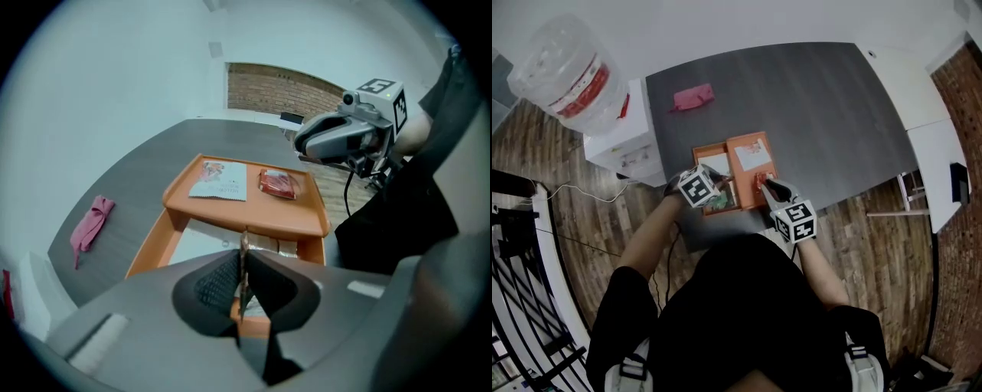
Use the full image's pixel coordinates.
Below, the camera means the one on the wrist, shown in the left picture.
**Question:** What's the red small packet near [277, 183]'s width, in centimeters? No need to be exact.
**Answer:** Looks like 6 centimetres.

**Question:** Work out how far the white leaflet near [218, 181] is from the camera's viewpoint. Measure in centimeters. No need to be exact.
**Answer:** That's 18 centimetres.

